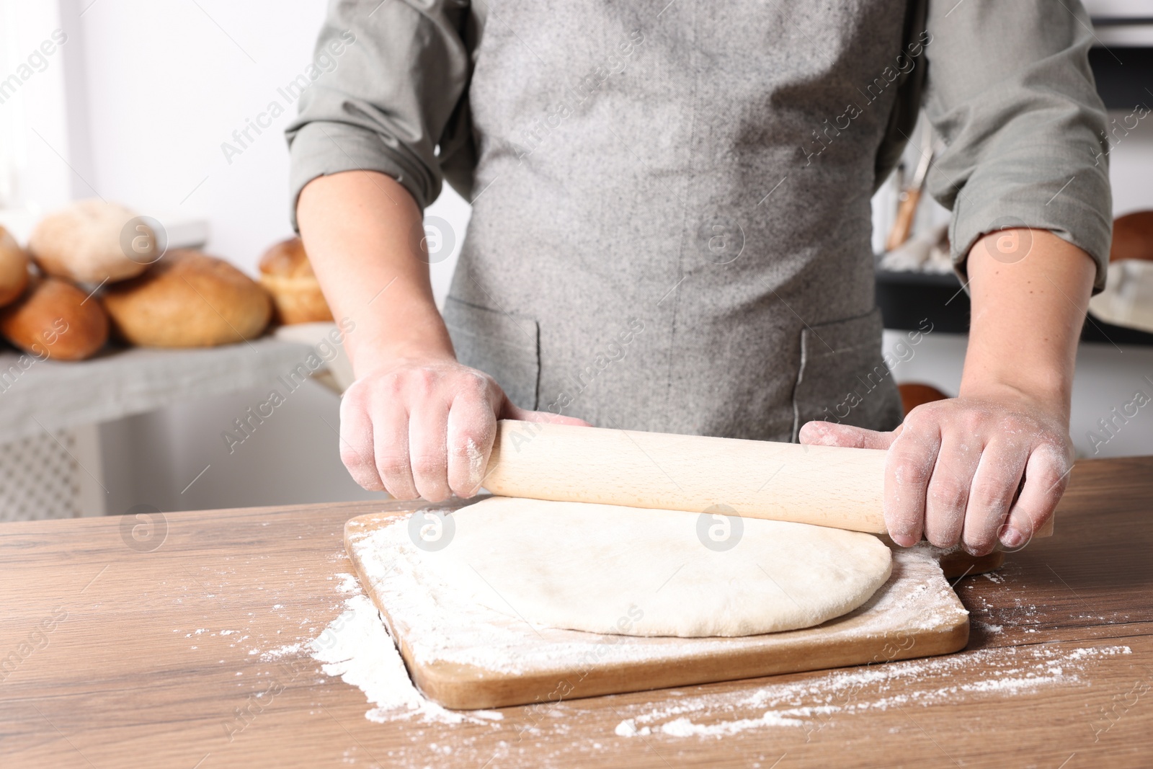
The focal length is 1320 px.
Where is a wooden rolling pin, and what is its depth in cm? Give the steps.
Location: (692, 475)
Edges: (493, 457), (1047, 526)
Apparent size = √((1047 - 493)² + (526 - 457)²) = 558 px
Actual size ≈ 36.3 cm
Distance from the camera = focal length · actual size / apparent size = 1320 · 36.3 / 558 = 85.9 cm
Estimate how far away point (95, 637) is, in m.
0.77
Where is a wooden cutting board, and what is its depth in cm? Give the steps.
Location: (626, 664)
Edges: (386, 623), (968, 636)
Apparent size = √((968 - 386)² + (636 - 623)²) = 582 px
Actual size ≈ 33.0 cm
Distance from the camera = focal length · actual size / apparent size = 1320 · 33.0 / 582 = 74.8 cm
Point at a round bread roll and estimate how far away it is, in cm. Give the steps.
Location: (188, 303)
Edges: (104, 305), (271, 302)
Apparent size = √((271 - 104)² + (305 - 302)²) = 167 px
Actual size ≈ 21.2 cm
Distance from the camera = focal length · actual size / apparent size = 1320 · 21.2 / 167 = 167.6 cm
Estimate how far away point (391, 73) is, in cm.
105.1
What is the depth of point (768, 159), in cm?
104.7
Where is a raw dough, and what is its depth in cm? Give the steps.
Location: (651, 570)
Edges: (424, 556), (883, 580)
Apparent size = √((883 - 424)² + (580 - 556)²) = 460 px
Actual size ≈ 28.2 cm
Distance from the camera = focal length · actual size / apparent size = 1320 · 28.2 / 460 = 80.9 cm
